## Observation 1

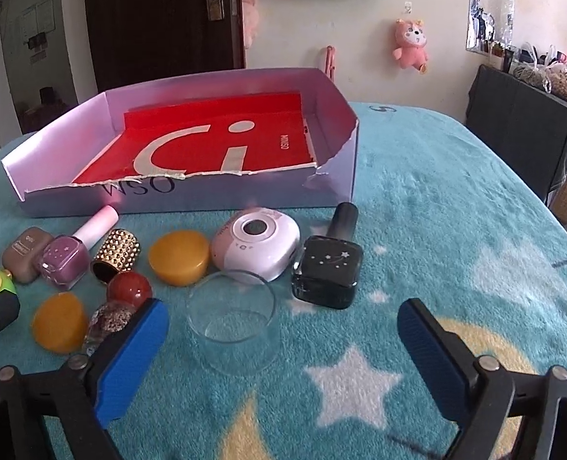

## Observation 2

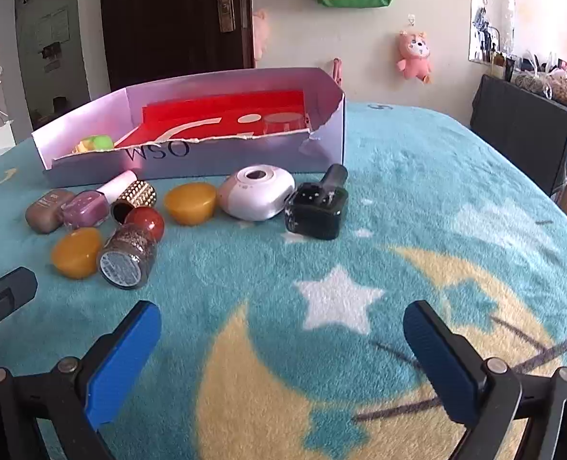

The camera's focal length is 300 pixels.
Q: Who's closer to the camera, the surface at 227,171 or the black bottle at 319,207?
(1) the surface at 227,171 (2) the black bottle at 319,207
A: (2)
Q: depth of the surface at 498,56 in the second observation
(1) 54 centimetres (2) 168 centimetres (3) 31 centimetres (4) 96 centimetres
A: (4)
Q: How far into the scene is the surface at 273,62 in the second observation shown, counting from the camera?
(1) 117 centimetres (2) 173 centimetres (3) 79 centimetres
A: (1)
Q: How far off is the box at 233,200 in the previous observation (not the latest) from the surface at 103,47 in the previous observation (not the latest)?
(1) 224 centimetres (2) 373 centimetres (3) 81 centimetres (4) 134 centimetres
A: (4)
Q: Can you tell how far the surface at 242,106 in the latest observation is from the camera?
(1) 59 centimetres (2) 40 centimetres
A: (2)
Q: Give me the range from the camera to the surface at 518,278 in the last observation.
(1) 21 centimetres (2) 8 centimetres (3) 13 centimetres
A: (3)
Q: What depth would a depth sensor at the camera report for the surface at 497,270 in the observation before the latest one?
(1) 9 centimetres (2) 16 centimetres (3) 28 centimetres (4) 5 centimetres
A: (2)
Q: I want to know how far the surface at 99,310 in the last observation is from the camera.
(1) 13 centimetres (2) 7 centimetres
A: (1)
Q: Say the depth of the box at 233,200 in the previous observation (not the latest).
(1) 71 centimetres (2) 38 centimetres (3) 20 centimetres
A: (3)
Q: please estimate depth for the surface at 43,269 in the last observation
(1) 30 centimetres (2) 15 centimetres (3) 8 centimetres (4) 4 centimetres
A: (2)
